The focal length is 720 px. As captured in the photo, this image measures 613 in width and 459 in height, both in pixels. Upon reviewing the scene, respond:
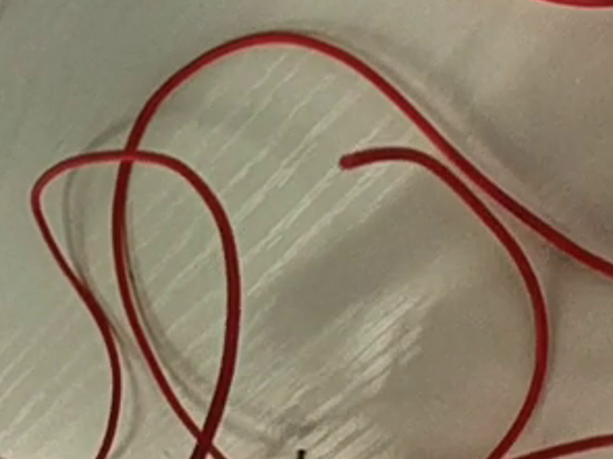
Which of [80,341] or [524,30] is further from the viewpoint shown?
[80,341]

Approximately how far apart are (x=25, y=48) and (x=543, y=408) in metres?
0.123

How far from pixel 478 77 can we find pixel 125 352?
0.289 ft

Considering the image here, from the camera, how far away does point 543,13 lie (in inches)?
3.98

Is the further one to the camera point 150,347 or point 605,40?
point 150,347

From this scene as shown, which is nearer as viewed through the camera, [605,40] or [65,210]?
[605,40]

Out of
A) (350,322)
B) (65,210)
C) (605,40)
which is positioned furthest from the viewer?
(65,210)

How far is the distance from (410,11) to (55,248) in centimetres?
8.9

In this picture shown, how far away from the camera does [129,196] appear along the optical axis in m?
0.136

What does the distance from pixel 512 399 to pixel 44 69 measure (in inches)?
4.38

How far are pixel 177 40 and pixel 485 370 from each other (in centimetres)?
7.9

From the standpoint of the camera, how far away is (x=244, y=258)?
128 mm

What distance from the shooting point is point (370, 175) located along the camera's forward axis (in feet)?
0.382

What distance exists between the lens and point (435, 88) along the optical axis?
110 mm

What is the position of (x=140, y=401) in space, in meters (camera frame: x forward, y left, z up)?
(0.144, 0.034, -0.037)

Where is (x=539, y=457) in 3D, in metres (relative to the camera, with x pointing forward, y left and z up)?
(0.113, -0.040, -0.039)

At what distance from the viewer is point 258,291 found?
128 mm

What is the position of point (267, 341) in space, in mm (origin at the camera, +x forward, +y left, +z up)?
(129, 7, -20)

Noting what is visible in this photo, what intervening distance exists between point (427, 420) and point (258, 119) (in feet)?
0.196

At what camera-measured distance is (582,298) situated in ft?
0.349

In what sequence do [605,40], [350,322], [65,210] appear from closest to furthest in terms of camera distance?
1. [605,40]
2. [350,322]
3. [65,210]

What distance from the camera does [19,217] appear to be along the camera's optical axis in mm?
149

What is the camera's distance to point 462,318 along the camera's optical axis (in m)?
0.115
